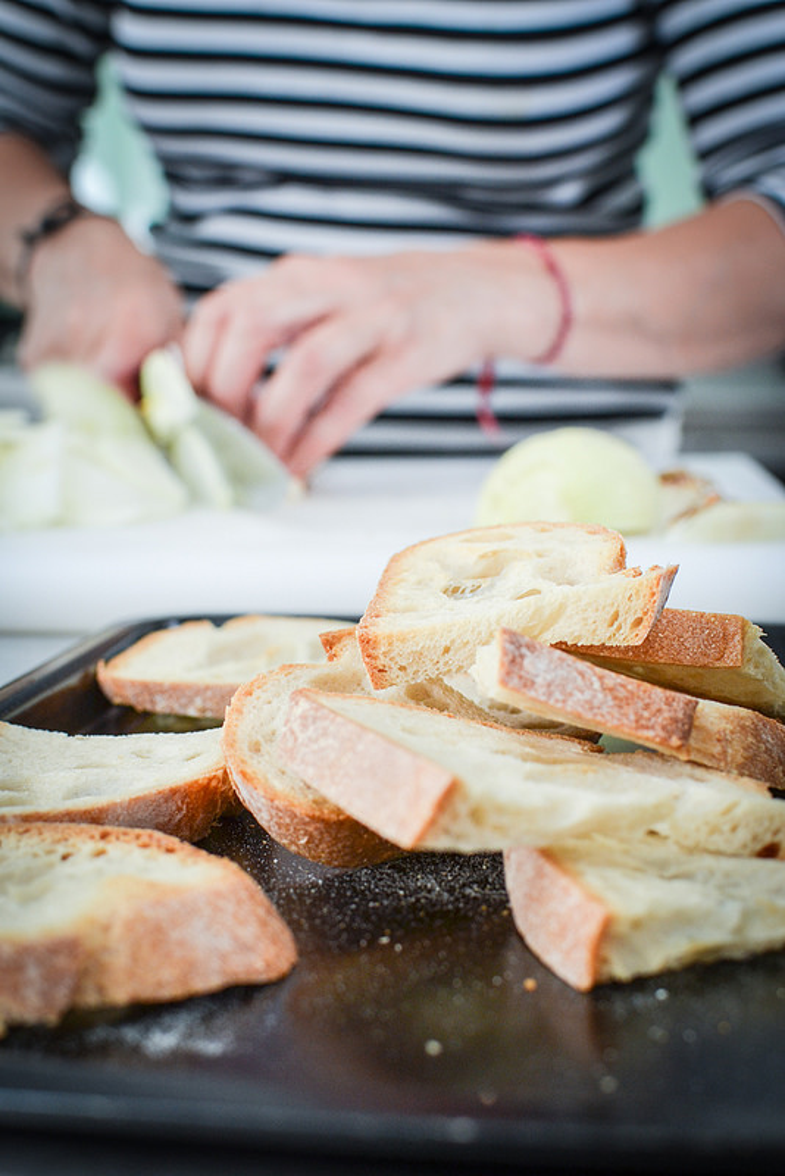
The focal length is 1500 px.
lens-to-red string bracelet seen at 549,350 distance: 664 mm
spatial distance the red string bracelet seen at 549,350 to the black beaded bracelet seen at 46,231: 241 mm
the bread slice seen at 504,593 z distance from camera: 405 mm
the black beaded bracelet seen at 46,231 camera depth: 698 mm
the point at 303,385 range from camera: 616 mm
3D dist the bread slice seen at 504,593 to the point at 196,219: 377 mm
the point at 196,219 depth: 714 mm
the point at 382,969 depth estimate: 356 mm
